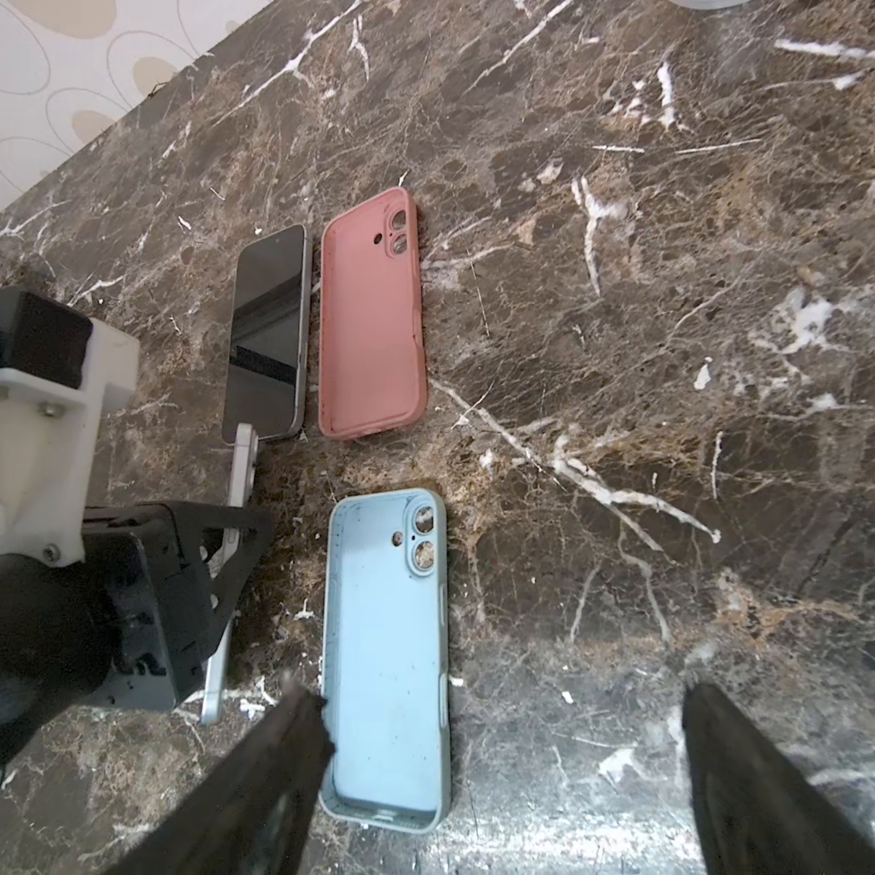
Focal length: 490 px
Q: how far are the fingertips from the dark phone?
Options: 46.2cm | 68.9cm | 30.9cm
30.9cm
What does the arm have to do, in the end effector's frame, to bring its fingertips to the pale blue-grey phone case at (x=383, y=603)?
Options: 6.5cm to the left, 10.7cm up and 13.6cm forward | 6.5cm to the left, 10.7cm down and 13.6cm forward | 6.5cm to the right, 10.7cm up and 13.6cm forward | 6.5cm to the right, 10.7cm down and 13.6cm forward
6.5cm to the left, 10.7cm down and 13.6cm forward
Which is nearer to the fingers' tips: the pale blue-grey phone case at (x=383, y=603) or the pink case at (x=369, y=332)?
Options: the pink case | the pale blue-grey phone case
the pale blue-grey phone case
